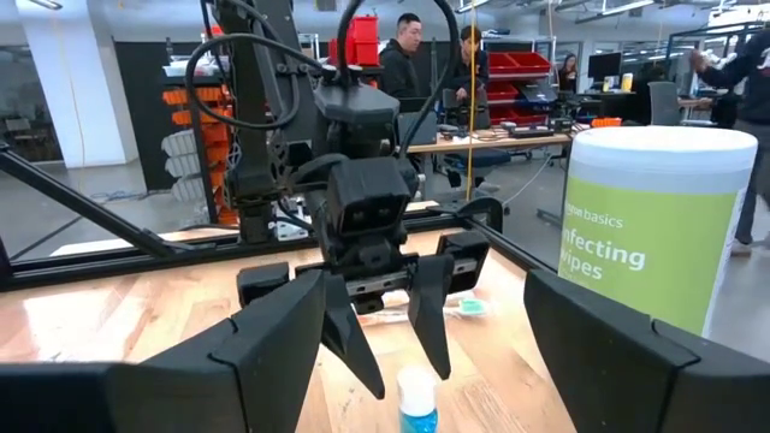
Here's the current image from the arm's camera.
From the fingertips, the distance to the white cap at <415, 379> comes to 140 millimetres.
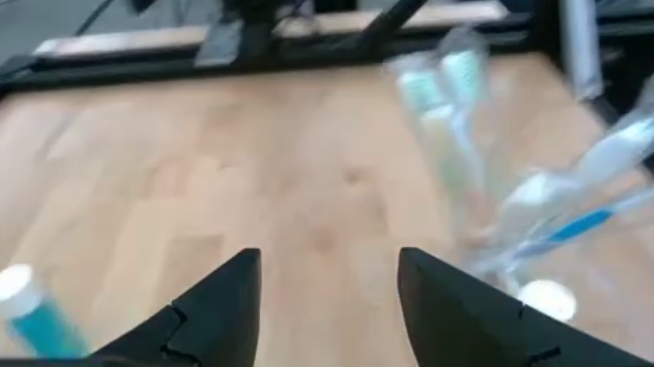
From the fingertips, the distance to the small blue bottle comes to 222 millimetres.
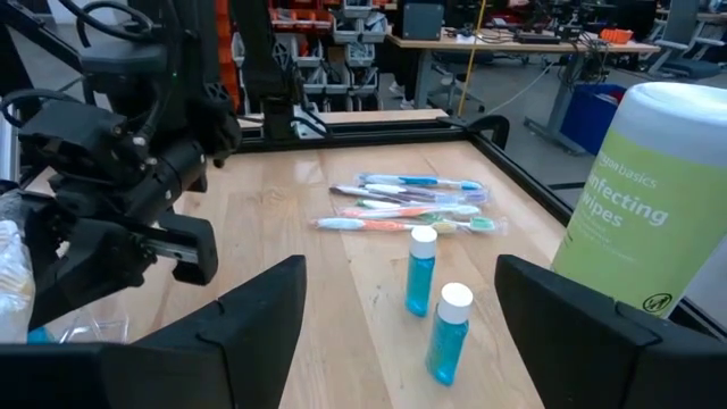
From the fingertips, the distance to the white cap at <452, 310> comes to 170 millimetres.
